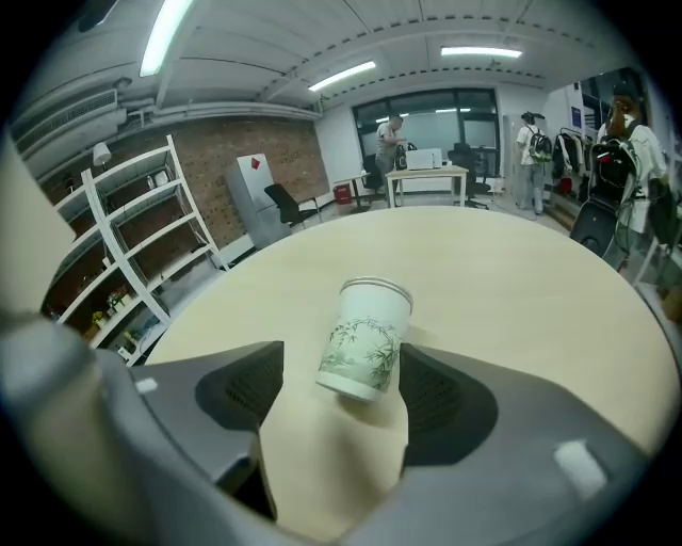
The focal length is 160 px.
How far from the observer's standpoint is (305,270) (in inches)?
13.19

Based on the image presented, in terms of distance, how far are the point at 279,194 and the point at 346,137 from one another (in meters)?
3.37

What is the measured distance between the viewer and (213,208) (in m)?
2.17

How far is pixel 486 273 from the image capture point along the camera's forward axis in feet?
0.68

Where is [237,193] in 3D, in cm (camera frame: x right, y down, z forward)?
(-168.7, -121.8, 224.4)

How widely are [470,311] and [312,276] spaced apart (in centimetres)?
26.2

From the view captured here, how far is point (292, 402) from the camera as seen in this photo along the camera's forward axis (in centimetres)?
13.2

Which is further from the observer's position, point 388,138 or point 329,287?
point 388,138

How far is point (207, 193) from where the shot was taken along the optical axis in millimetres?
2030

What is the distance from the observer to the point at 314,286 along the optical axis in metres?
0.28

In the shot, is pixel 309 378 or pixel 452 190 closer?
pixel 309 378

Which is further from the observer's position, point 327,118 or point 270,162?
point 327,118

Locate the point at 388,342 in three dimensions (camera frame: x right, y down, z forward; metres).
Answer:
(0.038, 0.059, 0.118)

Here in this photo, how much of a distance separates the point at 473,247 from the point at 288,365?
370 millimetres

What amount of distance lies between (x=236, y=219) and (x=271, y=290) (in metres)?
3.00

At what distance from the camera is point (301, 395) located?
0.451ft

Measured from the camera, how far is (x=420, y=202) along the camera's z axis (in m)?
3.17

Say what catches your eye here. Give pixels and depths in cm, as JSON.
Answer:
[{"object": "paper cup", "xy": [367, 338], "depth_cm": 11.6}]
